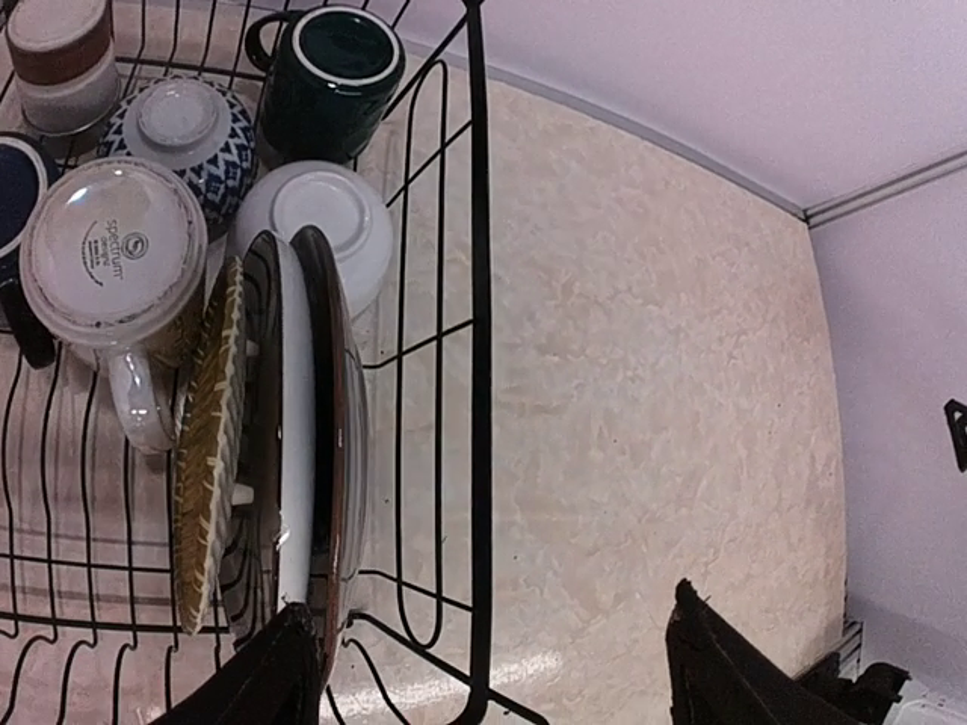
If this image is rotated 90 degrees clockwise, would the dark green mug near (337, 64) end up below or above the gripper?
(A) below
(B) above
(B)

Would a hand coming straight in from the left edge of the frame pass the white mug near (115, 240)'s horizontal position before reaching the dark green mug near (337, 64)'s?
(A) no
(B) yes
(B)

